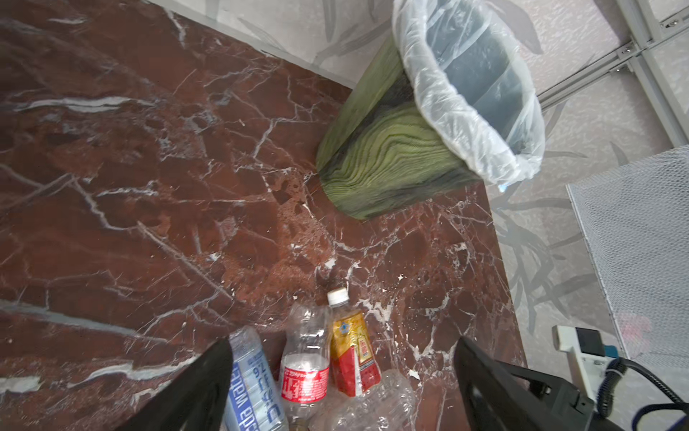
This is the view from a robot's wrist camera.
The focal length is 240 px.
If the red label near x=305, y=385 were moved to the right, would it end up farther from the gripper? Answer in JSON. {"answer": false}
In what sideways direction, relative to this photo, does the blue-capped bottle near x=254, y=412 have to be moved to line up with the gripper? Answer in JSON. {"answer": "right"}
